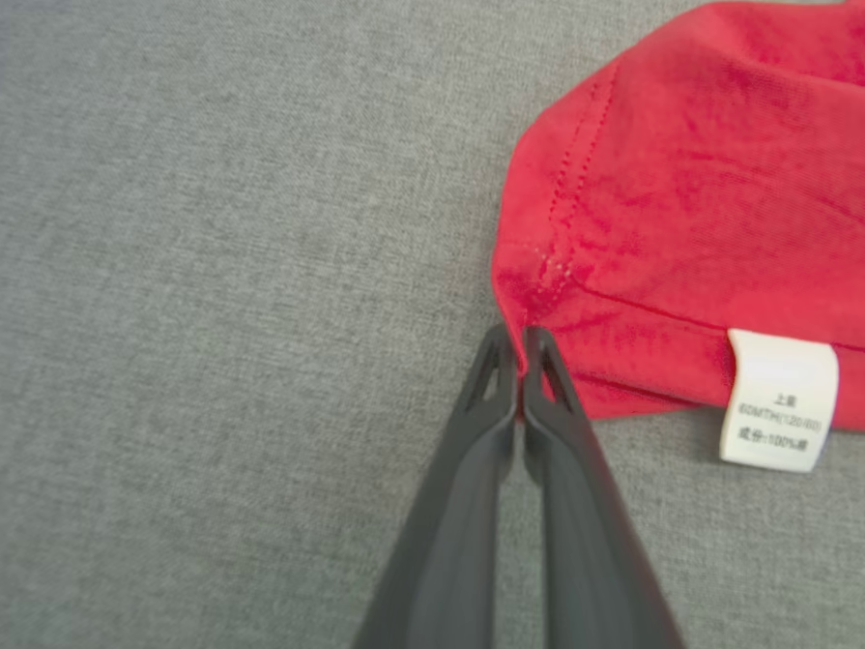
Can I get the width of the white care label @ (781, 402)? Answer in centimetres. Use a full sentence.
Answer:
The width across the white care label @ (781, 402) works out to 2.3 cm.
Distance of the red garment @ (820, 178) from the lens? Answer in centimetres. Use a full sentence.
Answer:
Seen from the camera, the red garment @ (820, 178) lies at a depth of 10.6 cm.
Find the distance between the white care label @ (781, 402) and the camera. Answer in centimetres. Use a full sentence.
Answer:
Seen from the camera, the white care label @ (781, 402) lies at a depth of 10.1 cm.
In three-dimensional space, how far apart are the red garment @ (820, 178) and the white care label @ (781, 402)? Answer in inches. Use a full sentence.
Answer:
The estimated distance from the white care label @ (781, 402) to the red garment @ (820, 178) is 2.0 in.
